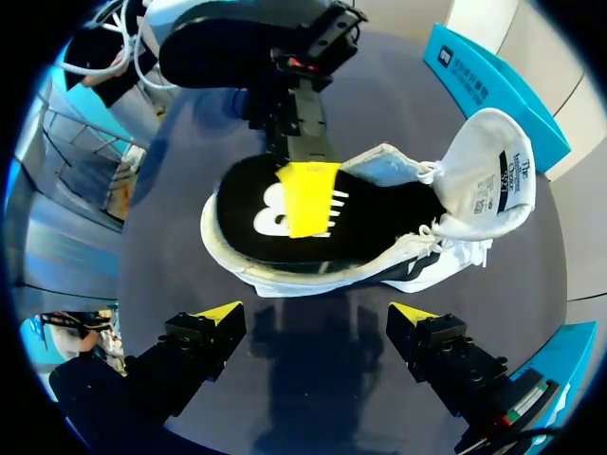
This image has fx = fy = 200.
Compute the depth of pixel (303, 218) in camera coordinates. 3.9 inches
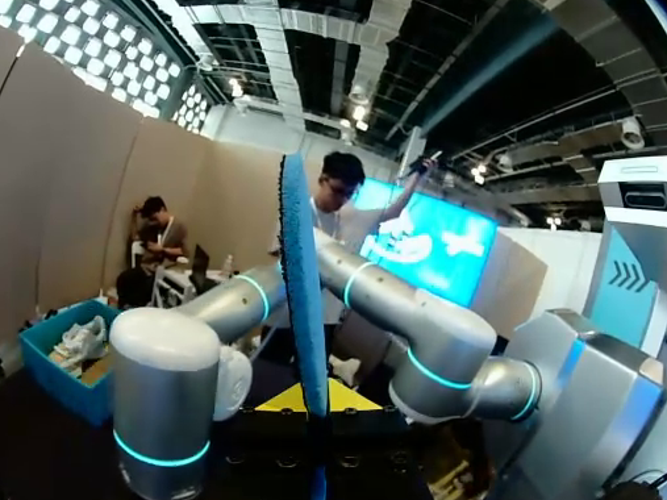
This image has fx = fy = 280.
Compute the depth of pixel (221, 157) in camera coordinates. 99.4 inches
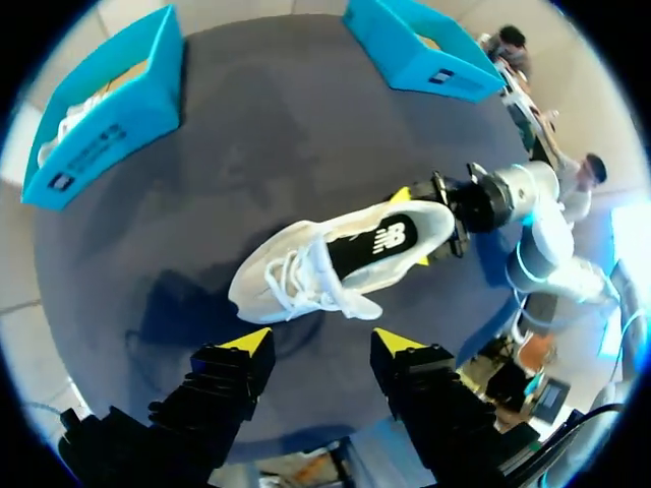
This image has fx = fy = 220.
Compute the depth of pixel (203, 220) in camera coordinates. 10.6 inches
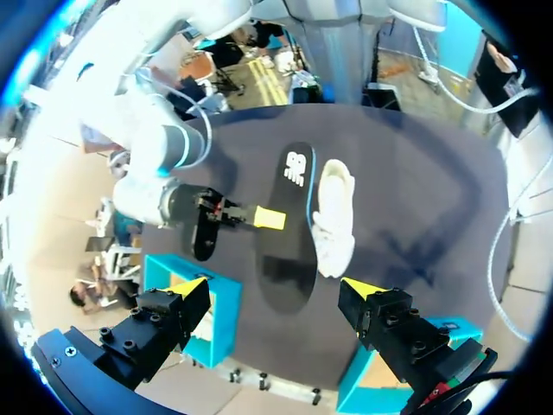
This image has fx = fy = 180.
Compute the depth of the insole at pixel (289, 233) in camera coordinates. 9.8 inches
